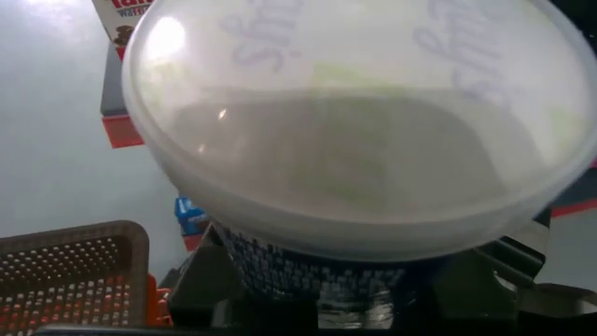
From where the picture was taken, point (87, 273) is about 14.4 in away.
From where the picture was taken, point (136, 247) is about 13.0 in away.
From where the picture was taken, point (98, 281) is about 14.8 in away.
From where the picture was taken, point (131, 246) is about 13.4 in away.
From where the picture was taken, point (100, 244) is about 13.3 in away.
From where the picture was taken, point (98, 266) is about 14.1 in away.
